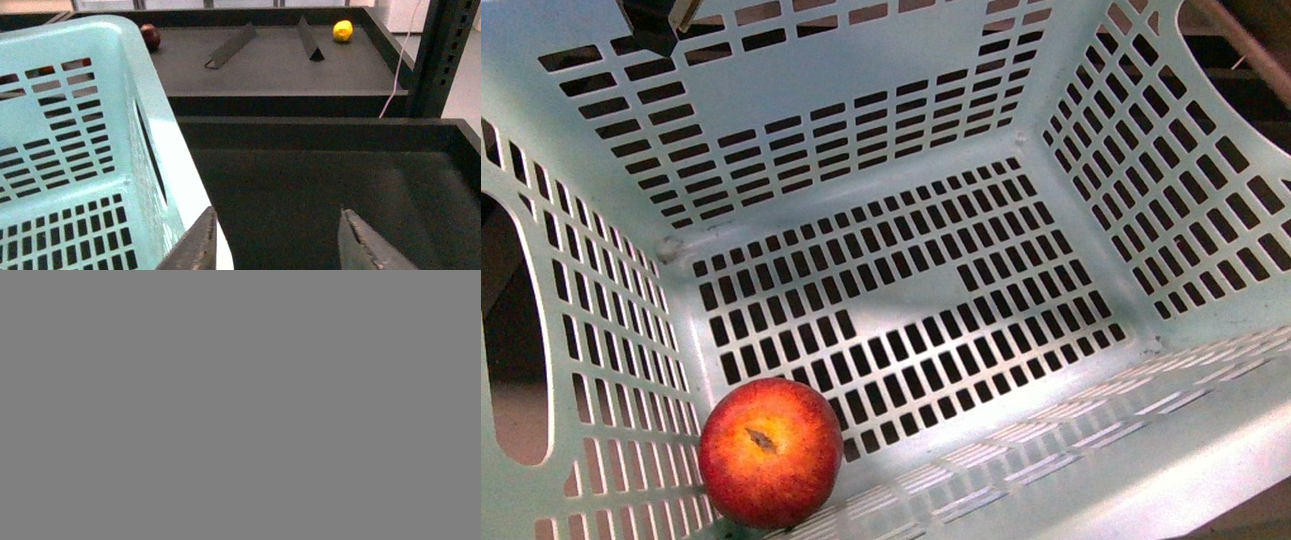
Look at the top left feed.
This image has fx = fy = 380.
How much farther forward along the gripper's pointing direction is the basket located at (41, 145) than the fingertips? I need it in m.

0.234 m.

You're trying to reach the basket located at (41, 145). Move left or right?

Left.

